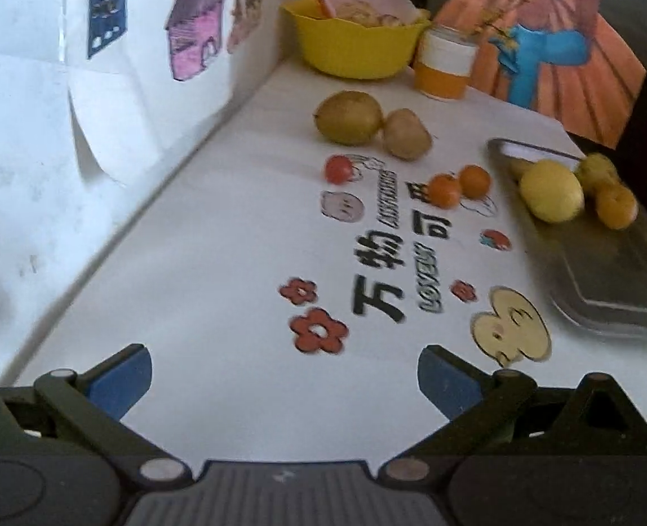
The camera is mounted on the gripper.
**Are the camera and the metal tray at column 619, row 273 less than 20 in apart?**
Yes

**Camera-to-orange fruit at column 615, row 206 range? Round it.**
14 in

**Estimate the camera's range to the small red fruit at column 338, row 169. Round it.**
13 in

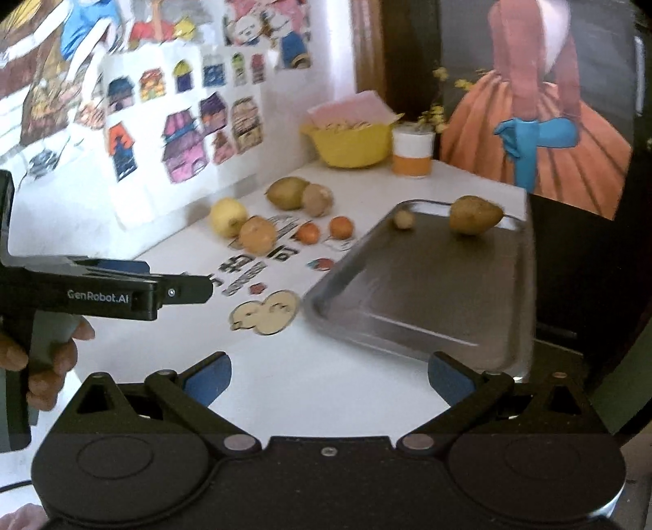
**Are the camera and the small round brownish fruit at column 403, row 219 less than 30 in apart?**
Yes

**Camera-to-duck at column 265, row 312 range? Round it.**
12 in

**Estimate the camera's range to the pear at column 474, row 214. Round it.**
13 in

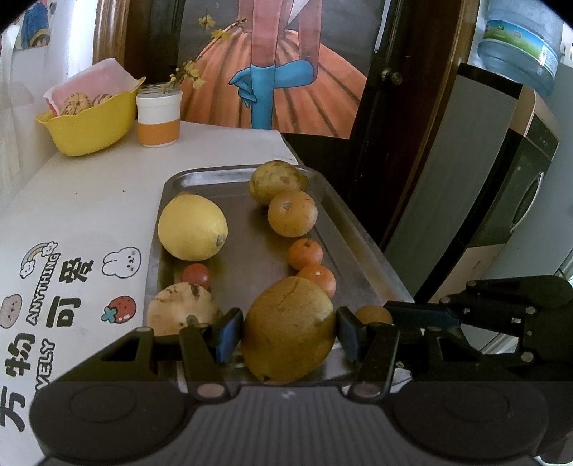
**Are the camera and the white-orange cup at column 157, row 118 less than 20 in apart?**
Yes

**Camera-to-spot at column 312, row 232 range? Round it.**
11 in

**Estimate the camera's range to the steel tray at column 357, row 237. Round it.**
10 in

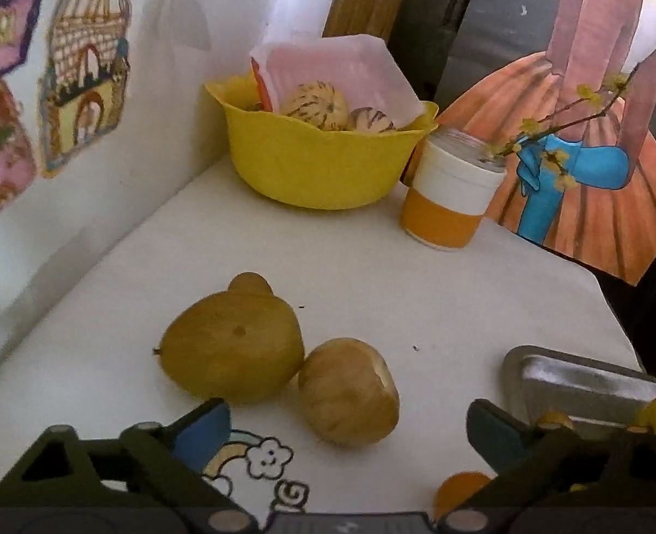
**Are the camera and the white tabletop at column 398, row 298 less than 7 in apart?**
No

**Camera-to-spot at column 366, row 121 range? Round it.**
12 in

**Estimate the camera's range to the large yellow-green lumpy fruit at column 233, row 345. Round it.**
6 in

